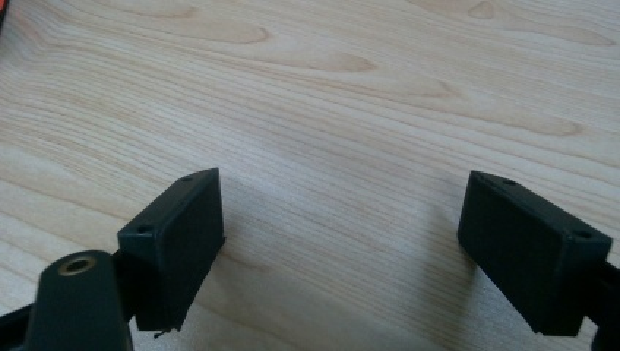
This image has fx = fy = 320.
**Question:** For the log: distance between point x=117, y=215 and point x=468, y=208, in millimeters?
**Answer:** 110mm

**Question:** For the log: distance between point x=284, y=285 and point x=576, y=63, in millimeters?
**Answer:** 155mm

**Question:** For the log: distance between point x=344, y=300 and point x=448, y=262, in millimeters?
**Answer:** 35mm

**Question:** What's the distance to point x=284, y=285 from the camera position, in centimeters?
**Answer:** 9.5cm

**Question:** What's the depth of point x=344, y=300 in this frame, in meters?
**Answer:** 0.093m

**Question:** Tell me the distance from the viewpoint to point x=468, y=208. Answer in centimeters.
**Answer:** 8.8cm

